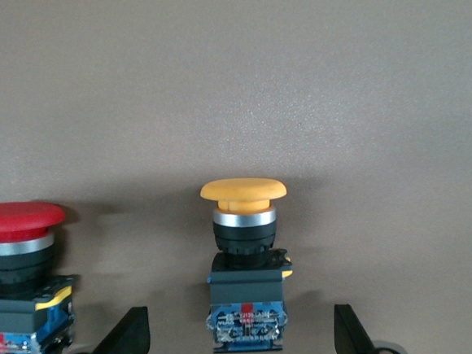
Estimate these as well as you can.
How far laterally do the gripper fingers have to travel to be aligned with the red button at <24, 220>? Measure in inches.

left 3.7

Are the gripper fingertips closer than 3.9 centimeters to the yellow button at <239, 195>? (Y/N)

N

